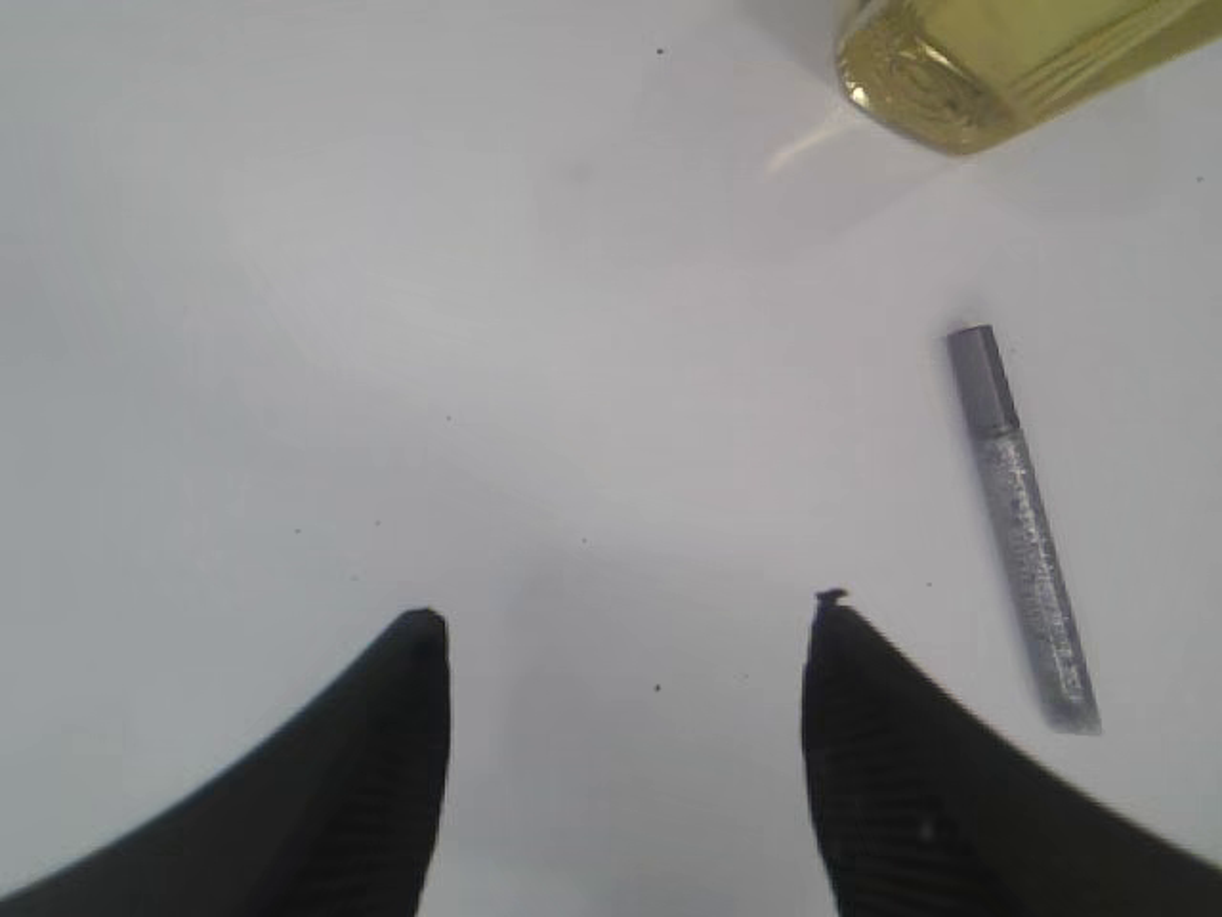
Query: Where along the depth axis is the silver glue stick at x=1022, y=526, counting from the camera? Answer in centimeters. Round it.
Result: 28 centimeters
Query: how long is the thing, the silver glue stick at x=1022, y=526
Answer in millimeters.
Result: 125 millimeters
